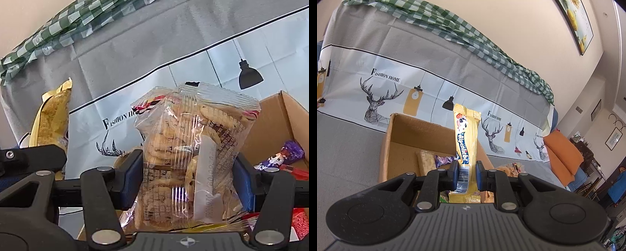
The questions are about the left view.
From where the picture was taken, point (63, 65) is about 28.2 in away.
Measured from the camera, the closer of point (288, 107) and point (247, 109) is point (247, 109).
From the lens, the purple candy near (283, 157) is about 14.3 in away.
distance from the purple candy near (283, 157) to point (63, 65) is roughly 23.4 in
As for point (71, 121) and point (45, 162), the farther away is point (71, 121).
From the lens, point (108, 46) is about 26.9 in away.
